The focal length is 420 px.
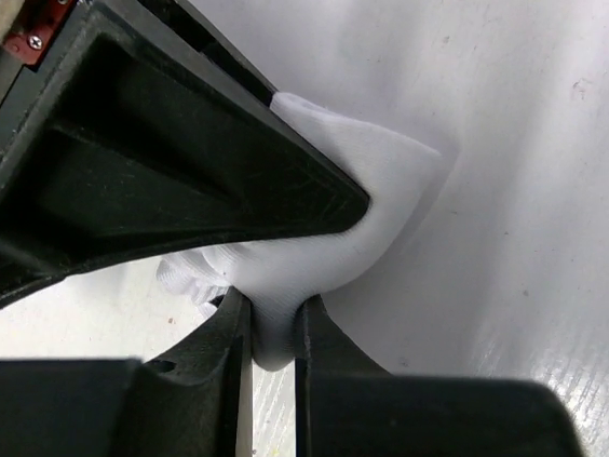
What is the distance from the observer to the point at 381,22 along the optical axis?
14.7 centimetres

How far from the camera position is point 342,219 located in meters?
0.114

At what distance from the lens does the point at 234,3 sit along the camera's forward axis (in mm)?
171

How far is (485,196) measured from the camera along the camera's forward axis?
5.23 inches

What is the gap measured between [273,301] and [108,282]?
115 millimetres

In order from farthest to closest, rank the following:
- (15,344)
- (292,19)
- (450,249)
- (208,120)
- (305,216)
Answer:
(15,344)
(292,19)
(450,249)
(305,216)
(208,120)

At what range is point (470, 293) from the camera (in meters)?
0.134

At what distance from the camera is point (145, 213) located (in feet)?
0.335

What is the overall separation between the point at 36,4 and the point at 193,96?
30 millimetres

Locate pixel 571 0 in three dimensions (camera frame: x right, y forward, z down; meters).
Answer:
(0.078, 0.125, -0.066)

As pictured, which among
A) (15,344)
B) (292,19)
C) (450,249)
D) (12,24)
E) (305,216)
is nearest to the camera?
(12,24)

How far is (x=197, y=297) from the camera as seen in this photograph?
156mm

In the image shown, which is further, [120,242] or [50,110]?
[120,242]

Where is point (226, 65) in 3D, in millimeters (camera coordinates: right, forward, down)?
(-22, 119, -46)

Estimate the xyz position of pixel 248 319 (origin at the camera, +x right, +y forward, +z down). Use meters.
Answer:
(-0.014, 0.104, 0.023)

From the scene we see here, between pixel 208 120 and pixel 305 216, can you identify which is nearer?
pixel 208 120

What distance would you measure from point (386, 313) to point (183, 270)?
7.3 centimetres

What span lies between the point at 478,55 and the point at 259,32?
82mm

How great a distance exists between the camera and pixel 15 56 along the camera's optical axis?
76 mm

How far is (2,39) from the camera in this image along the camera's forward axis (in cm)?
7.1

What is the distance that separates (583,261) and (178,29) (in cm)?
13.1

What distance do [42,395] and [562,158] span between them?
13.8 cm

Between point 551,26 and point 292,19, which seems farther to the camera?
point 292,19
